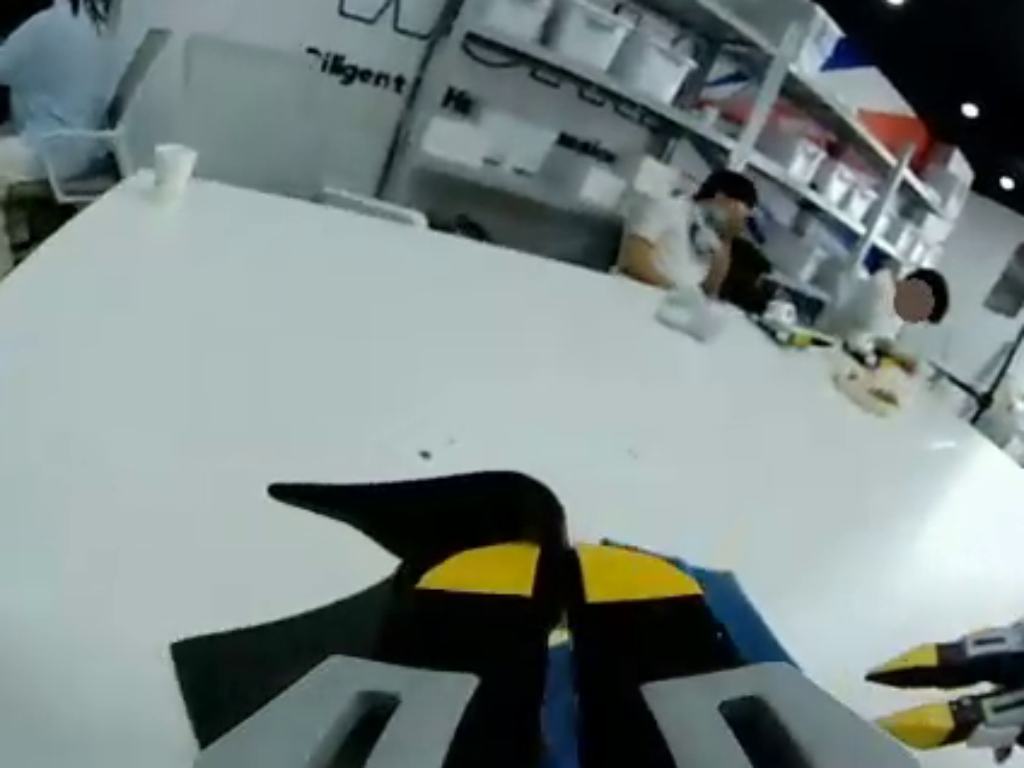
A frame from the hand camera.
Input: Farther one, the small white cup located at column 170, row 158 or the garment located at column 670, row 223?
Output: the garment
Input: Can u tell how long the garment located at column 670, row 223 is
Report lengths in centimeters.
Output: 39.1 cm
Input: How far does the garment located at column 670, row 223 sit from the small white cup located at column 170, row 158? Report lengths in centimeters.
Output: 174.3 cm
